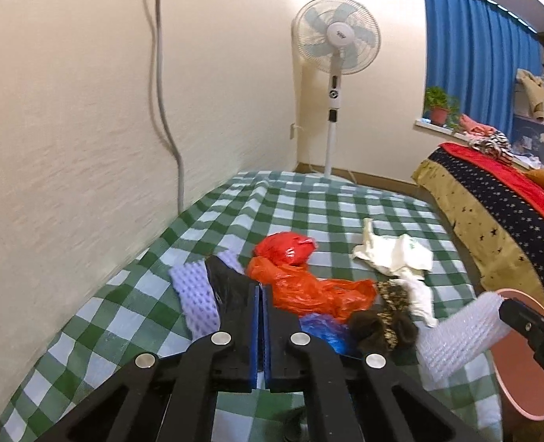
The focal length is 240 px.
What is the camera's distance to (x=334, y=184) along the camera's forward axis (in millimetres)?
533

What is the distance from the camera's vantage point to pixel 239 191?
0.50 meters

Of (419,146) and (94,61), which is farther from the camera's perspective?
(419,146)

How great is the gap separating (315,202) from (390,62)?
129.8 cm

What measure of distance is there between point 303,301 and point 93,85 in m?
0.30

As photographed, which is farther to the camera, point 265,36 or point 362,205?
point 265,36

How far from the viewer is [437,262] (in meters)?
0.31

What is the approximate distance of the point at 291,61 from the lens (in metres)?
1.00

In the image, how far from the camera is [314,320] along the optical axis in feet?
0.60

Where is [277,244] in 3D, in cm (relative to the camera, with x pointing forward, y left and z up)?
(29.3, -0.7, -2.8)

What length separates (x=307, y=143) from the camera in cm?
152.1

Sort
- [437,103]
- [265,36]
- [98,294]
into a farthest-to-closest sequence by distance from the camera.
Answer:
1. [437,103]
2. [265,36]
3. [98,294]

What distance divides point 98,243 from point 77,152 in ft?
0.35

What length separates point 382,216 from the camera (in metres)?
0.44

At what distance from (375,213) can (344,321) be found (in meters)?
0.30

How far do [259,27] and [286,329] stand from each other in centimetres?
76.5

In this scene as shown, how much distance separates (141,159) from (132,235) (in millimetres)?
102

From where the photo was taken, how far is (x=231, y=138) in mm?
543

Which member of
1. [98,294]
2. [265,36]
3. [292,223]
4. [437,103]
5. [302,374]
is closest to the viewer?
[302,374]

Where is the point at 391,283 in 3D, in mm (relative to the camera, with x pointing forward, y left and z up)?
(223, -124, -63)

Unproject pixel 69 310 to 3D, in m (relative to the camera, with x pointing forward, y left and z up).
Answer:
(0.183, 0.221, -0.097)

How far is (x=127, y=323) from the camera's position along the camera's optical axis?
0.18 m

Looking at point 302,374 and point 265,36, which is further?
point 265,36
